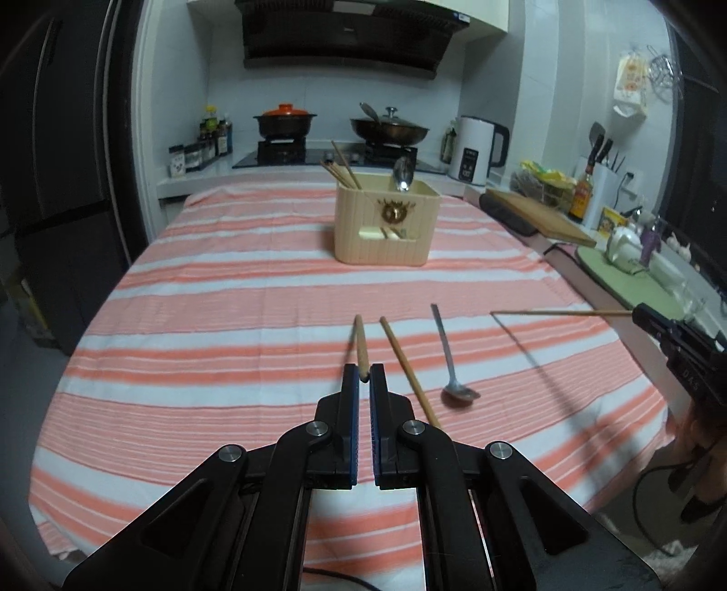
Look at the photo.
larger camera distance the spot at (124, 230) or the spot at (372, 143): spot at (372, 143)
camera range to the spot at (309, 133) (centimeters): 119
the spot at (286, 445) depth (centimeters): 6
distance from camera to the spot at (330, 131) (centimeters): 120
